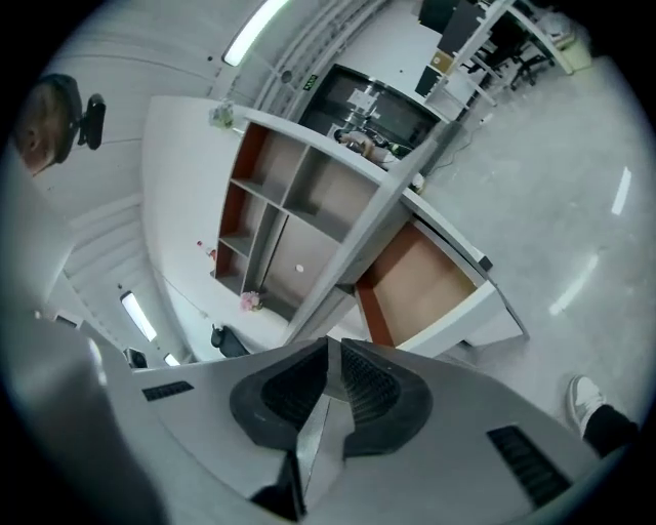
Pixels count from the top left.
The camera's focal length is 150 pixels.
Input: camera to point (327, 186) distance pls
In inches, please.
Output: 23.8 inches, roughly.
Input: Determine whether the drawer at (425, 275) or point (216, 323) is closer to the camera.
Output: It looks like the drawer at (425, 275) is nearer.
Input: I'm trying to tell which is farther from the camera, point (418, 309) or point (435, 135).
Output: My answer is point (435, 135).
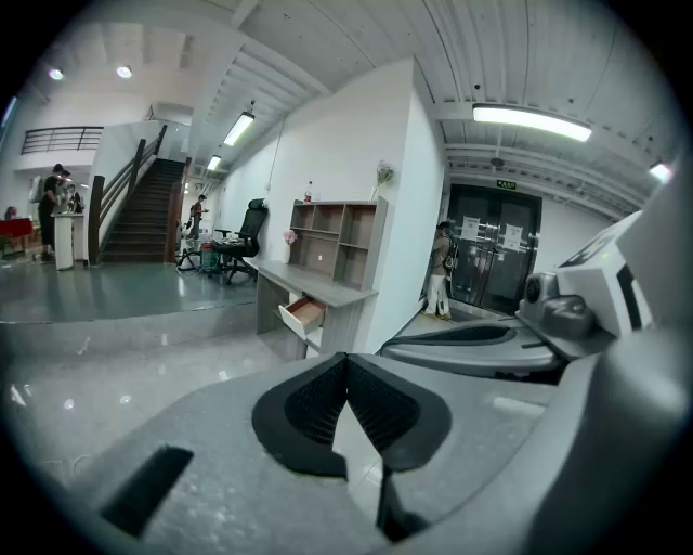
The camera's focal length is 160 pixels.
Input: camera to the black office chair at (240, 233) distance pls
In inches, please.
Output: 76.3 inches, roughly.
Input: Determine whether point (233, 210) or point (298, 311) is closer to the camera.
Output: It looks like point (298, 311) is nearer.
Input: I'm trying to tell which is farther from the camera, point (229, 185) or point (417, 312).
Output: My answer is point (229, 185).
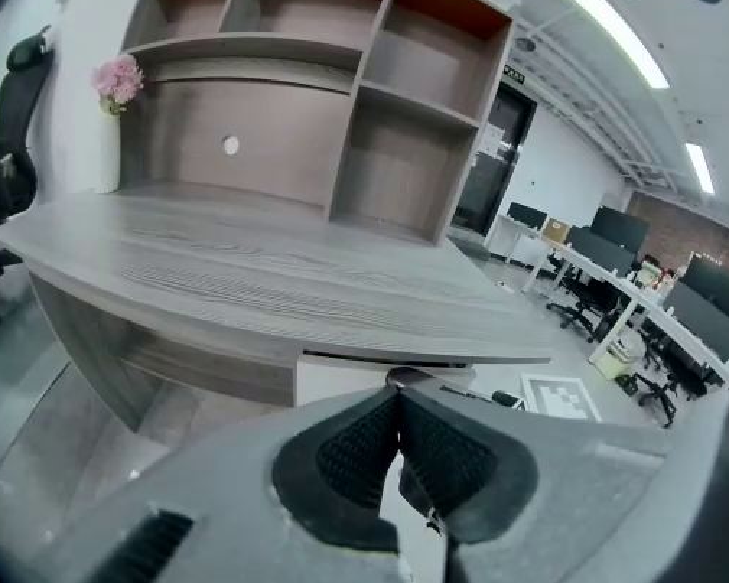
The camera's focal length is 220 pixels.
Input: camera to the grey wood-grain desk at (254, 286) distance pls
In inches, please.
Output: 8.2 inches, roughly.
Input: Determine whether point (377, 248) or point (581, 341) is closer to the camera.
Output: It looks like point (377, 248) is nearer.
Input: I'm trying to tell which is farther from the camera, point (244, 293) or point (513, 134).
Output: My answer is point (513, 134).
